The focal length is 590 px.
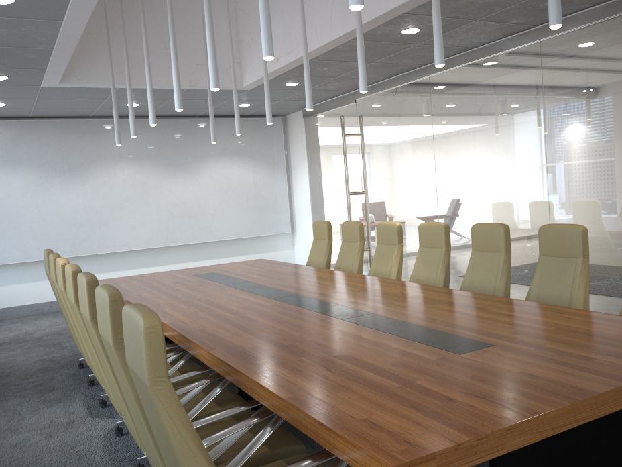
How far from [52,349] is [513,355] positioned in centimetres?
672

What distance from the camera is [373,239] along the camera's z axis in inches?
404

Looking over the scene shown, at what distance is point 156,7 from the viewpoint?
8.50 meters

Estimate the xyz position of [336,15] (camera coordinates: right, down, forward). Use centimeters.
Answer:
(29, -240, 654)

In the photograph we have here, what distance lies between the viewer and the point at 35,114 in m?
10.3

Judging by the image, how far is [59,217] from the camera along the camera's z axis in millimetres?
10757

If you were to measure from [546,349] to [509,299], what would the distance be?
136 centimetres

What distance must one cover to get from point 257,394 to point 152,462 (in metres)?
0.86

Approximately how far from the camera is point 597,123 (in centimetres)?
624

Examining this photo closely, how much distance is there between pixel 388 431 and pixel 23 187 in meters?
9.92

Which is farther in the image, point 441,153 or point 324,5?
point 441,153

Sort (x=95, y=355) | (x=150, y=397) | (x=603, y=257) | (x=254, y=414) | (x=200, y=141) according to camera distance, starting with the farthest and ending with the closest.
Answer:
(x=200, y=141), (x=603, y=257), (x=95, y=355), (x=254, y=414), (x=150, y=397)

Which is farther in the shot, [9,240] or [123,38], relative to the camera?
[9,240]

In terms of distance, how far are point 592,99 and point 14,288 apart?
964cm

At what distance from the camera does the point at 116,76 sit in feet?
27.2

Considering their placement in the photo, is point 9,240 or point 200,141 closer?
point 9,240

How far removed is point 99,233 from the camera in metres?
11.1

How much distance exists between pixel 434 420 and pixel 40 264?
1007 centimetres

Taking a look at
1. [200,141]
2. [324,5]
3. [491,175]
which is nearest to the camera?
[324,5]

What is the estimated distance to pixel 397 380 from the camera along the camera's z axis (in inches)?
110

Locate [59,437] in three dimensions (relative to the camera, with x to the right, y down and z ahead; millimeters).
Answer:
(-2018, 1641, 4832)

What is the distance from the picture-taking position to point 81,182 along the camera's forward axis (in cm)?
1091

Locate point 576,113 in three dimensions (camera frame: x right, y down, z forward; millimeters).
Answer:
(2909, -1320, 6456)
